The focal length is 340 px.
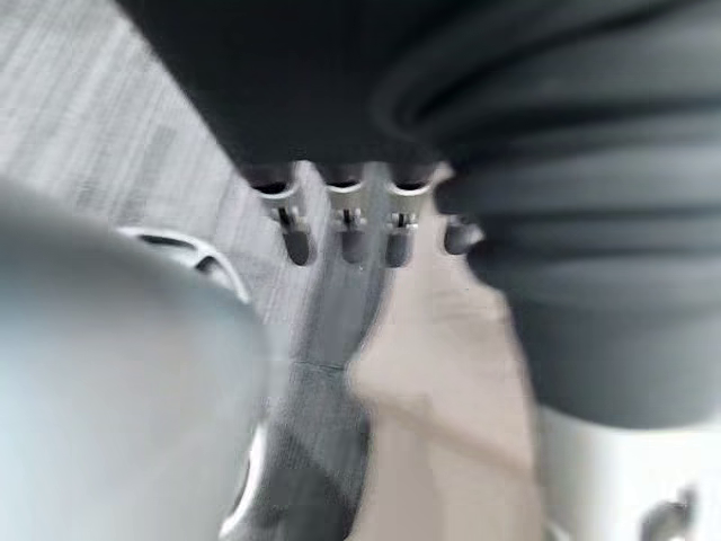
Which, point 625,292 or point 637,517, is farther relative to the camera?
point 637,517

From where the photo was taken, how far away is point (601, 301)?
0.06m

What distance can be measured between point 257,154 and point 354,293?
52.5 centimetres

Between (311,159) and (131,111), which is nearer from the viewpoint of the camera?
(311,159)

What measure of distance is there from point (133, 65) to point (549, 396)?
763mm

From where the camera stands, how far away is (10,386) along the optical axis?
9.8 cm

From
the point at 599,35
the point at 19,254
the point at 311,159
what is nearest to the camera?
the point at 599,35

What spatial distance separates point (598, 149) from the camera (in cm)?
5.0

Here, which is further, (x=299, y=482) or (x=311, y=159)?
(x=299, y=482)

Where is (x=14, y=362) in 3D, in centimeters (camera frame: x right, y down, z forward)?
(-10.6, 2.4, 10.1)

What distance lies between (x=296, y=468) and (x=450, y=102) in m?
0.59

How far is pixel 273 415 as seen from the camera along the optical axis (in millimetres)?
540

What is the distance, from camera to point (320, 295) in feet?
1.94

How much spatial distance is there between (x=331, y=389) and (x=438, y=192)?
54.6 centimetres

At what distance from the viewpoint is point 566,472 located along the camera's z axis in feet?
0.28

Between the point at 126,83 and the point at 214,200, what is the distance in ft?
0.78

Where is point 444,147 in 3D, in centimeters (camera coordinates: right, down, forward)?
(1.4, -2.5, 6.5)

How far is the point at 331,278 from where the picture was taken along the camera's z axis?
0.60m

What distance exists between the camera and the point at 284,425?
54.3cm

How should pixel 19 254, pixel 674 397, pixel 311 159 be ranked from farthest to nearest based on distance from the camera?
1. pixel 19 254
2. pixel 311 159
3. pixel 674 397

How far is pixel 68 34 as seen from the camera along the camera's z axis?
54.6 centimetres

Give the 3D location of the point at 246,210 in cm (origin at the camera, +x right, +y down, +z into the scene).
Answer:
(-20.8, -11.9, 57.5)

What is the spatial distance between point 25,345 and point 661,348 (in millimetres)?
165
